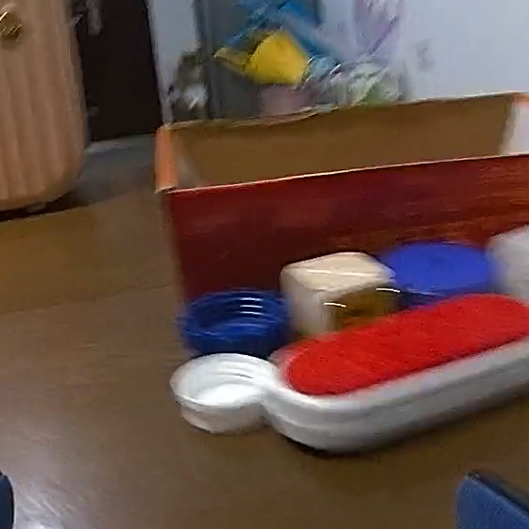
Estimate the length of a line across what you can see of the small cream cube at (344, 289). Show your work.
Actual size ≈ 5.5 cm
Endpoints: (287, 304), (392, 277)
Apparent size = sqrt((392 - 287)^2 + (304 - 277)^2) = 108 px
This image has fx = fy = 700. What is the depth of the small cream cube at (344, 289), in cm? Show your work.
Depth = focal length * actual size / apparent size = 700 * 5.5 / 108 = 35.6 cm
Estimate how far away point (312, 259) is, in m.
0.40
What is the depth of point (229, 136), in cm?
59.4
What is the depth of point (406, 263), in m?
0.36
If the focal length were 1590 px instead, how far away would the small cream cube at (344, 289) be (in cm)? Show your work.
Depth = focal length * actual size / apparent size = 1590 * 5.5 / 108 = 81.0 cm
